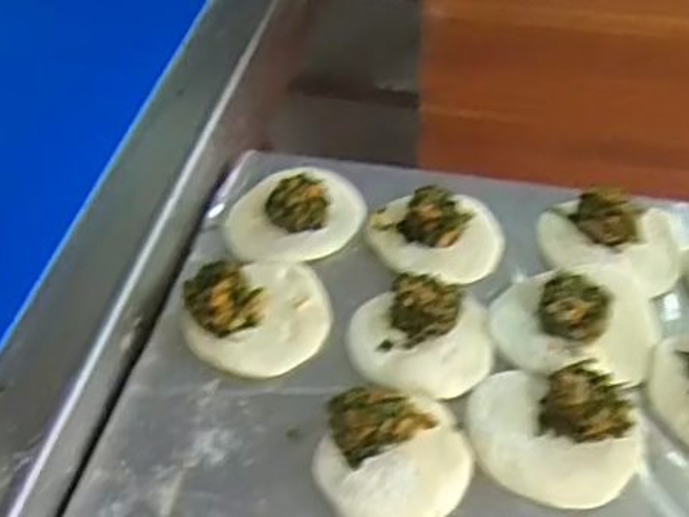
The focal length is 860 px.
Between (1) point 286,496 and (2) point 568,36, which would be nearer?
(1) point 286,496

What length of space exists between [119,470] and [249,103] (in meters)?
0.350

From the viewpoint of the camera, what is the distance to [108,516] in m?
0.479

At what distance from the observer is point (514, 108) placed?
119.0cm

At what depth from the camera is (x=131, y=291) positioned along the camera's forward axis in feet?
1.810

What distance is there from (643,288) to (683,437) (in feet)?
0.358

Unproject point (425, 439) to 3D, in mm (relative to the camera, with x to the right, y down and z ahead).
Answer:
(47, 105, 499)

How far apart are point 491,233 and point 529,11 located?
0.601 metres

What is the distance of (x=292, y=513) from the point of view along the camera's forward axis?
47.5cm

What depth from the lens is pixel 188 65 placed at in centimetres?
72.6

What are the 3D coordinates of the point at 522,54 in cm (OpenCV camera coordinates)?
(23.7, -27.1, 114.4)

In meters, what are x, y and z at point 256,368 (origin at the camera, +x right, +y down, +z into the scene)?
(-0.056, 0.070, 0.542)

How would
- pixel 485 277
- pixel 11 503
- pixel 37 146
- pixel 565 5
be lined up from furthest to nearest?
pixel 565 5 → pixel 37 146 → pixel 485 277 → pixel 11 503

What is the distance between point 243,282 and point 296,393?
8.6 cm

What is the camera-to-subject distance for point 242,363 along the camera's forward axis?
54.4cm

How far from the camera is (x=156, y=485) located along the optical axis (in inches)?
19.43

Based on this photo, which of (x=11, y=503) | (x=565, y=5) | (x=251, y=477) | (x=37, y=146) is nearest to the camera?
(x=11, y=503)

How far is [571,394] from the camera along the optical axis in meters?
0.487

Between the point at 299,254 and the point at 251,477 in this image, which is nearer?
the point at 251,477

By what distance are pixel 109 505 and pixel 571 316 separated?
296 millimetres

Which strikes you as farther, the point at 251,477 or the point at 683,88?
the point at 683,88

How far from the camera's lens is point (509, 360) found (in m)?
0.539

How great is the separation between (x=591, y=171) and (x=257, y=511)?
2.944ft
